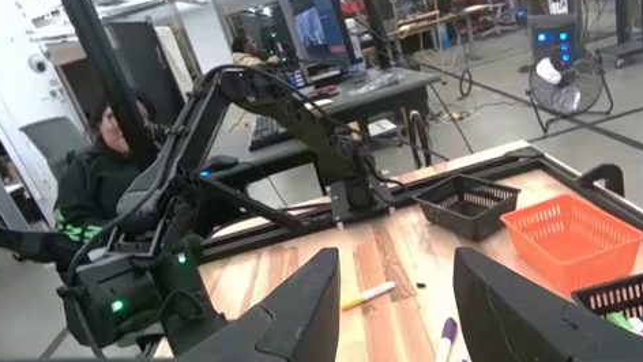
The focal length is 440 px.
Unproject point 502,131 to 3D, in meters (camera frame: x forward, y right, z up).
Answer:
(3.396, 1.425, 0.392)

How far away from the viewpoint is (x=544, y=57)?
3438 millimetres

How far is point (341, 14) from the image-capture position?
1096 millimetres

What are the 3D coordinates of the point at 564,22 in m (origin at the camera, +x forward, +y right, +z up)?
(3.433, 1.964, 1.284)

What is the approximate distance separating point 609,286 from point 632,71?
4.427 meters

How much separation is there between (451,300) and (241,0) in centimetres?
465.5

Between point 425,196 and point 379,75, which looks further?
point 379,75

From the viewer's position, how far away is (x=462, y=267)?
0.319 ft

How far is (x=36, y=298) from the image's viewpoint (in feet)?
10.289

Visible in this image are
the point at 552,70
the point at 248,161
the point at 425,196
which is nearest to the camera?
the point at 425,196

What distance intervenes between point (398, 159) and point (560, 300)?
3.326 meters

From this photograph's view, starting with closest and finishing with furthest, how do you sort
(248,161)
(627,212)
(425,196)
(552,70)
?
(627,212) < (425,196) < (248,161) < (552,70)

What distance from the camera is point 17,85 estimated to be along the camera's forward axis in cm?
373.6

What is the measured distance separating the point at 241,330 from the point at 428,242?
689 mm

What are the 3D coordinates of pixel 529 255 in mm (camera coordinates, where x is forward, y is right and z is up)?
(577, 281, -100)

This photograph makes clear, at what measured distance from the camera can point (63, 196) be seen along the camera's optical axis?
1.457m

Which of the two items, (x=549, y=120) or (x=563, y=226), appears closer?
(x=563, y=226)

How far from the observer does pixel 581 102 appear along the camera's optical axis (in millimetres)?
3215

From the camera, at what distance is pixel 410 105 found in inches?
53.63

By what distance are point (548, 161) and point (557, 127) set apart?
275.8cm

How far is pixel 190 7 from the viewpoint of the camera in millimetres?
4708

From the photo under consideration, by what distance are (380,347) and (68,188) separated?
1296 mm
